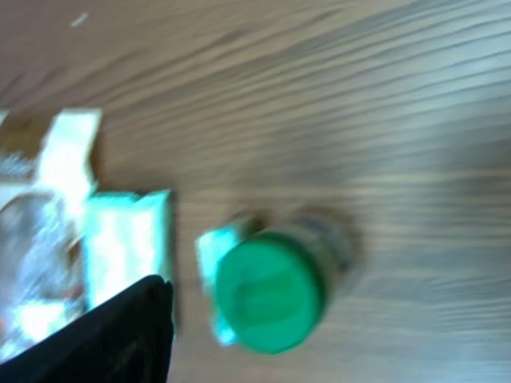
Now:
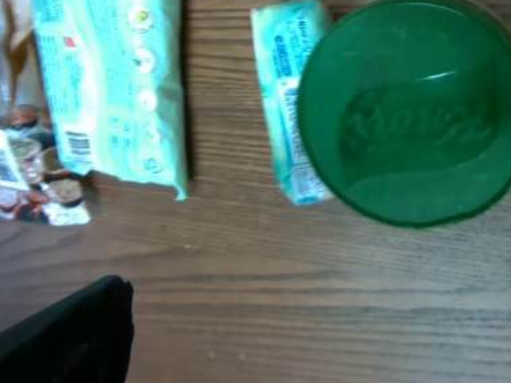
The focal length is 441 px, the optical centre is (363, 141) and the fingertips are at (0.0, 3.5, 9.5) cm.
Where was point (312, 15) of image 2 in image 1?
[232, 234]
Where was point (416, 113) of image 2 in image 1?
[264, 295]
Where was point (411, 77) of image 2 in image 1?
[261, 278]
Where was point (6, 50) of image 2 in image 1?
[64, 252]
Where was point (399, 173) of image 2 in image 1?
[262, 325]
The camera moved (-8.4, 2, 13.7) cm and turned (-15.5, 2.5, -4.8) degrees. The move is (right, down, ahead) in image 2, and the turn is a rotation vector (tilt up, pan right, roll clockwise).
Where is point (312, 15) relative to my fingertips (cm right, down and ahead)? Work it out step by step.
In image 1: (232, 234)
Lens distortion: small
Without the rotation = (232, 234) rotated by (15.5, -2.5, 4.8) degrees = (211, 102)
Parallax in x = 211 - 312 = -101 px
Pixels from centre = 211 - 363 = -152 px
Depth = (focal length * move right - pixels from centre * move ahead) / parallax = (441 * (-8.4) - (-152) * 13.7) / (-101) = (-3704.4 - (-2082.4)) / (-101) = -1622 / (-101) = 16.1 cm
Right of the camera = (x - centre x) * depth / focal length = (312 - 363) * 16.1 / 441 = -1.9 cm
Down from the camera = (y - centre y) * depth / focal length = (15 - 141) * 16.1 / 441 = -4.6 cm
From the fingertips = (right, down, depth) - fingertips = (-1.9, -4.6, 16.1) - (0.0, 3.5, 9.5) = (-1.9, -8.1, 6.6) cm
Would the fingertips close on that exact spot? no
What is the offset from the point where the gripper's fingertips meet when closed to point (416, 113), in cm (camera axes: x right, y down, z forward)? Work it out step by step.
In image 1: (264, 295)
Lens distortion: small
Without the rotation = (264, 295) rotated by (15.5, -2.5, 4.8) degrees = (242, 162)
Parallax in x = 242 - 416 = -174 px
Pixels from centre = 242 - 363 = -121 px
Depth = (focal length * move right - pixels from centre * move ahead) / parallax = (441 * (-8.4) - (-121) * 13.7) / (-174) = (-3704.4 - (-1657.7)) / (-174) = -2046.7 / (-174) = 11.8 cm
Right of the camera = (x - centre x) * depth / focal length = (416 - 363) * 11.8 / 441 = 1.4 cm
Down from the camera = (y - centre y) * depth / focal length = (113 - 141) * 11.8 / 441 = -0.7 cm
From the fingertips = (right, down, depth) - fingertips = (1.4, -0.7, 11.8) - (0.0, 3.5, 9.5) = (1.4, -4.2, 2.3) cm
Would the fingertips close on that exact spot? no
